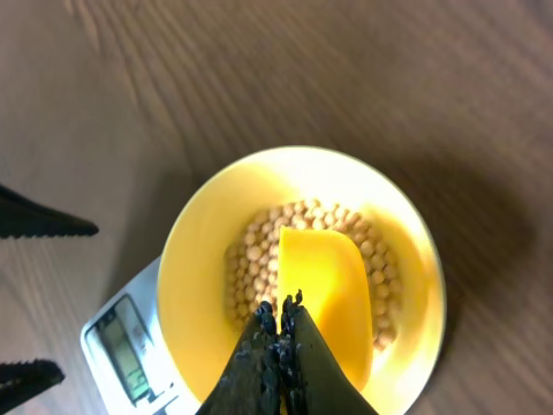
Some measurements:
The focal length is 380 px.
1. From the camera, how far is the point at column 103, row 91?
32.0 cm
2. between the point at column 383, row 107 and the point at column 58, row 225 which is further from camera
the point at column 383, row 107
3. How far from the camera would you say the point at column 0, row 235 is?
17.3 cm
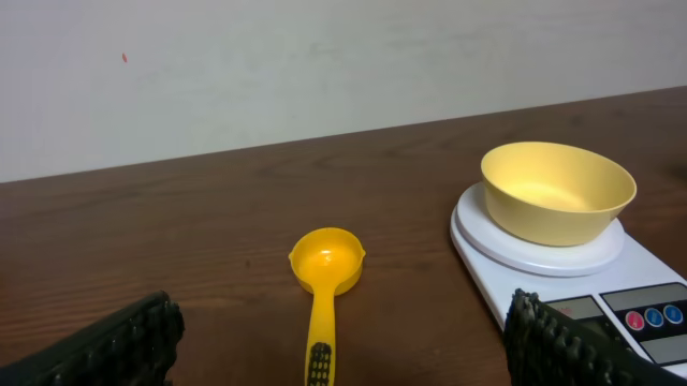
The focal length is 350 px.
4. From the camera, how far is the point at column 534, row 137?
54.9 cm
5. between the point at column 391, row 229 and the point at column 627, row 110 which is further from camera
the point at column 627, row 110
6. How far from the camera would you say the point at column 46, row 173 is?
56.1 cm
